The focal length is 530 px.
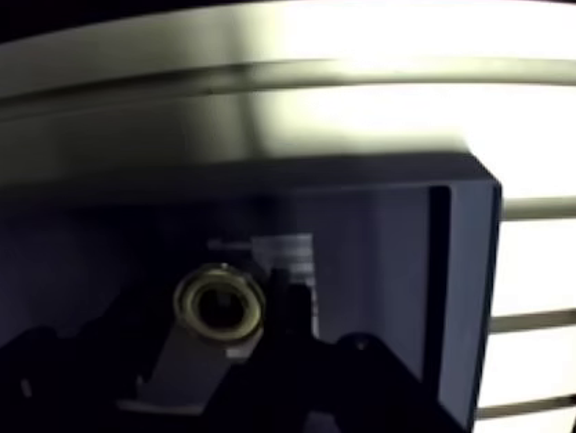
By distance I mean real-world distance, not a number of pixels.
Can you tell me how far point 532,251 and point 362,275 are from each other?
0.066 meters

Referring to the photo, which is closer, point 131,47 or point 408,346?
point 131,47

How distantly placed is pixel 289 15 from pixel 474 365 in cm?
13.1

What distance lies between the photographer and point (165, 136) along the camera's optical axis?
173 mm

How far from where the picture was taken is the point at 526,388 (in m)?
0.210

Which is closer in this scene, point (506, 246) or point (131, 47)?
point (131, 47)

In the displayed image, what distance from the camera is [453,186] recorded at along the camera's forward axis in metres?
0.144

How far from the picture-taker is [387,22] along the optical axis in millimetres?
156

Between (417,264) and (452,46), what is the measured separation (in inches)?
2.97

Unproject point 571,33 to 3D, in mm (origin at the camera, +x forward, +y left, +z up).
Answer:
(152, -94, 63)

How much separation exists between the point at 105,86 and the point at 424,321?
0.142m

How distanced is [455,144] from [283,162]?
0.188ft

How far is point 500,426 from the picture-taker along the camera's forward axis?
22.0 centimetres

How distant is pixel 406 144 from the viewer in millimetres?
171

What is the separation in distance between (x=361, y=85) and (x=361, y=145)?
0.020m

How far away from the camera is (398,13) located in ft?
0.508

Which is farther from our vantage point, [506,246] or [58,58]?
[506,246]

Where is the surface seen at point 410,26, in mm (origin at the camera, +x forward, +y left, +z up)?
(156, -38, 60)

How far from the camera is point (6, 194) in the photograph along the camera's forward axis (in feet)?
0.569

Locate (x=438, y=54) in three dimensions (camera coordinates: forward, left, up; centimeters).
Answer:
(15.9, -4.8, 5.2)

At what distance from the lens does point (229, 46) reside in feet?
0.528
